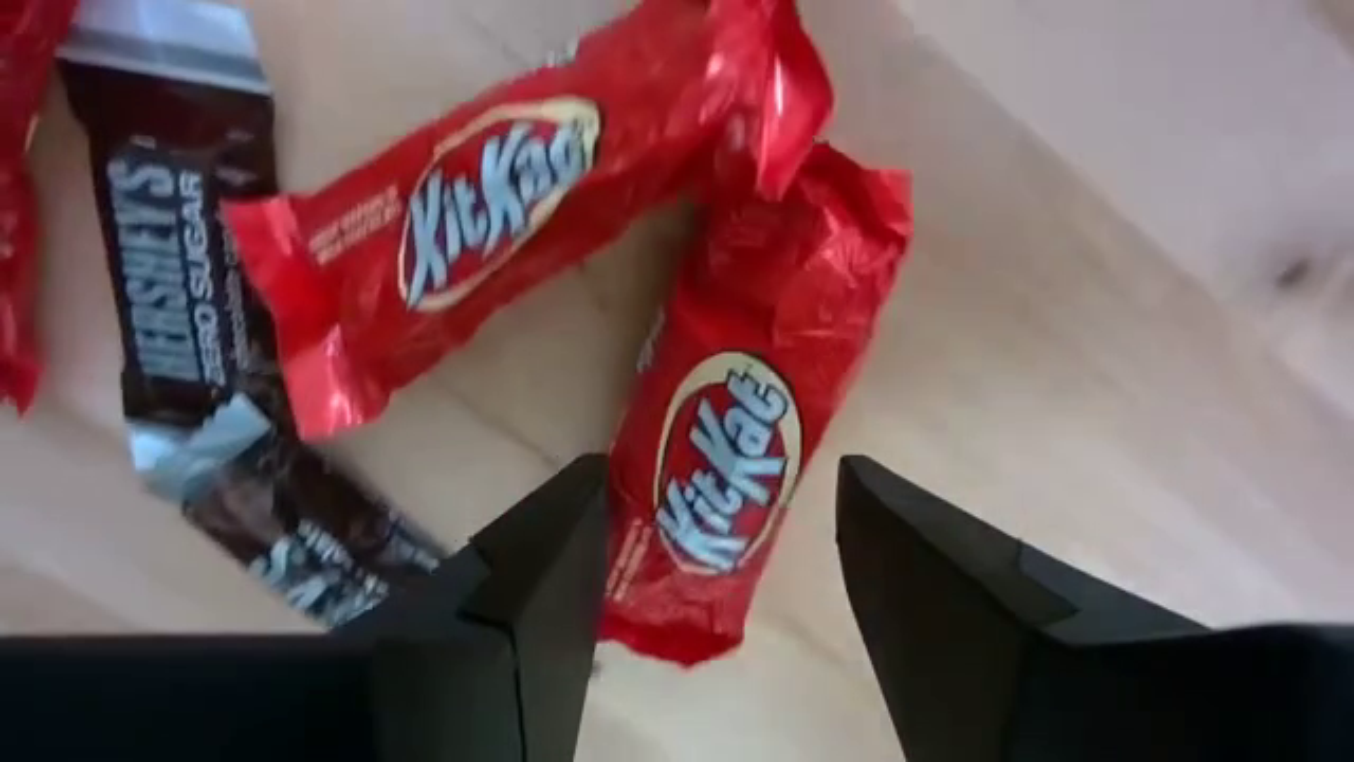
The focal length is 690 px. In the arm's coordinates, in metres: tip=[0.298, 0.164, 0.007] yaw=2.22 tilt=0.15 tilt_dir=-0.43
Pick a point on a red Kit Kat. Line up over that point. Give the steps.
Red Kit Kat: pixel (728, 456)
Where the gripper would land: (738, 495)
Error right in the picture: about -0.001 m
Error up in the picture: about 0.012 m
Picture right, in the arm's axes = (cos(yaw), sin(yaw)) = (cos(2.22), sin(2.22)) = (-0.605, 0.797)
Picture up, in the arm's axes = (-sin(yaw), cos(yaw)) = (-0.797, -0.605)
Move = error right * picture right + error up * picture up = -0.001 * (-0.605, 0.797) + 0.012 * (-0.797, -0.605) = (-0.009, -0.008) m
New position = tip + move = (0.298, 0.164) + (-0.009, -0.008) = (0.289, 0.156) m
Distance to move = sqrt((-0.009)^2 + (-0.008)^2) = 0.012 m
Lined up before the move (within 0.02 m)? 0.012 < 0.02, so yes
